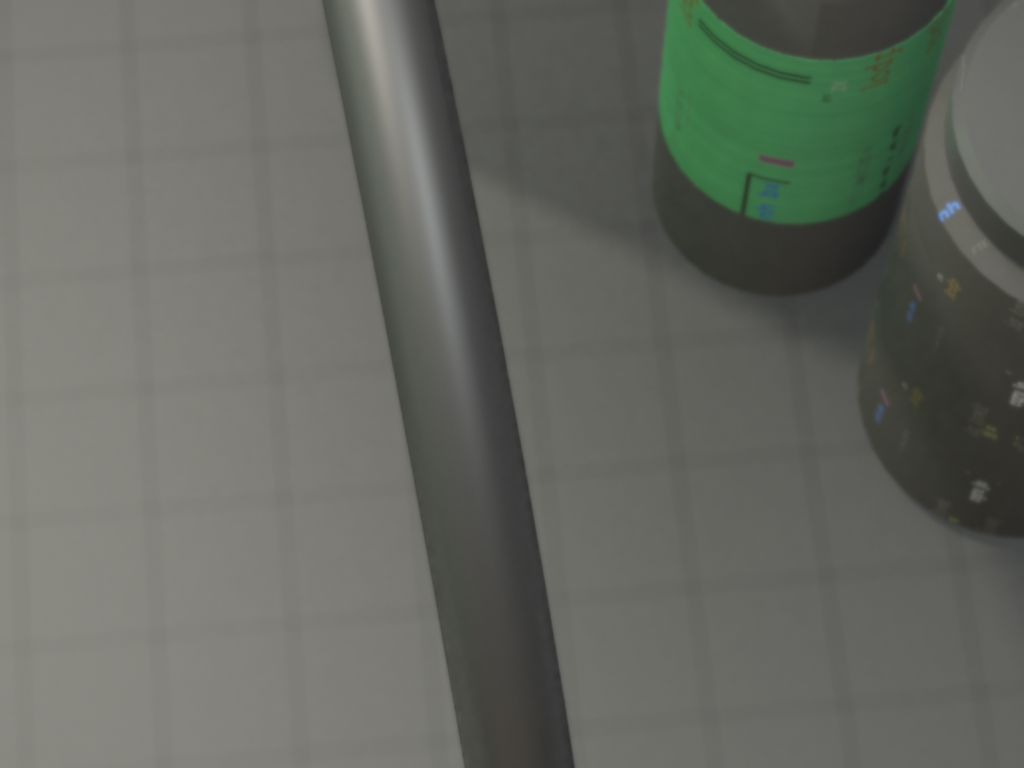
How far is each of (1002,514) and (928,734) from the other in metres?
0.05

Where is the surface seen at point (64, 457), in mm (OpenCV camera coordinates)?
(-104, 17, 675)

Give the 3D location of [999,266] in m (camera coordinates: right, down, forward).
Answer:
(0.093, -0.022, 0.553)

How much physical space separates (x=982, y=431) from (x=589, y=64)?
0.16 meters

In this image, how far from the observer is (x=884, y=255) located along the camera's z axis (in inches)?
27.35

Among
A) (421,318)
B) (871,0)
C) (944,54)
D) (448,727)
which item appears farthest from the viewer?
(944,54)

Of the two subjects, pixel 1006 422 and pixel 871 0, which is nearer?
pixel 871 0

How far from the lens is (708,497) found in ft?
2.20

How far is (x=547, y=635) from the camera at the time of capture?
37.3 cm

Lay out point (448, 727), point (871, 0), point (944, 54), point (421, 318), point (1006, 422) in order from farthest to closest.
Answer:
point (944, 54), point (448, 727), point (1006, 422), point (871, 0), point (421, 318)

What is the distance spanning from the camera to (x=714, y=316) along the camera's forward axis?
688mm

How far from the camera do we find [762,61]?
1.937 feet

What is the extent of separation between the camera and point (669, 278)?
692mm

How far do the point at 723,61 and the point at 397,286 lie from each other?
0.815 feet

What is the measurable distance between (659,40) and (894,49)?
0.14m

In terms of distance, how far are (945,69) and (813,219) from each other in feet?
0.27

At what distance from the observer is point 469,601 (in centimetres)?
36.8

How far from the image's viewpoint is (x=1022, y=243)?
21.29 inches

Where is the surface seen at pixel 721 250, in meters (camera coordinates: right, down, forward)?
(0.049, -0.031, 0.676)

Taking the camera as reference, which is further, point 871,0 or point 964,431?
point 964,431

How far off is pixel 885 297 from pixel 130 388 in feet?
0.59

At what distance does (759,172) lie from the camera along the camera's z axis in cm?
63.4
